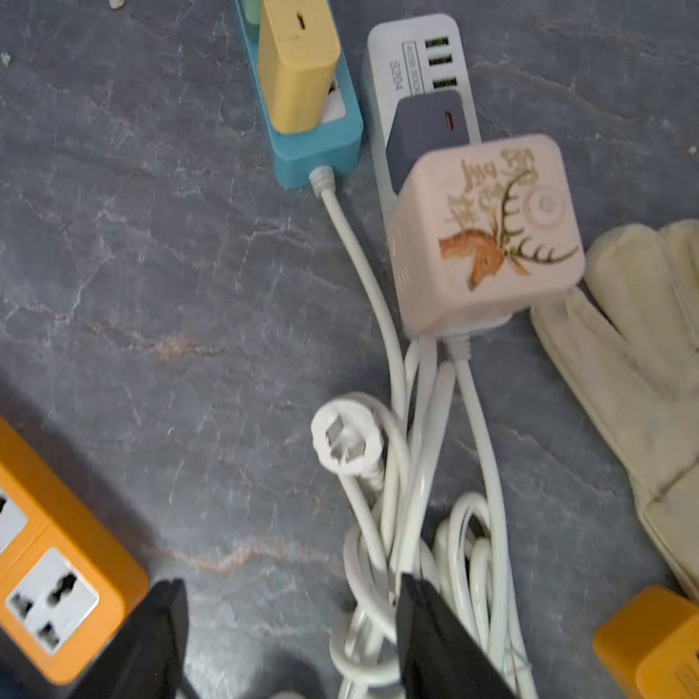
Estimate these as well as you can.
To push the cream cube-shaped plastic plug at pixel (481, 230) toward the yellow plug at pixel (299, 53), should I put my hand on the left or right side of the cream cube-shaped plastic plug at pixel (481, 230), as seen from the camera?
Answer:
right
From the camera's view, can you rule out the blue power strip at pixel (330, 144) being to the right of the cream cube-shaped plastic plug at pixel (481, 230)?
Answer:
yes
If a scanner read this picture from top to bottom, which of the yellow plug at pixel (299, 53) or the cream cube-shaped plastic plug at pixel (481, 230) would get scanned first?
Answer:
the yellow plug
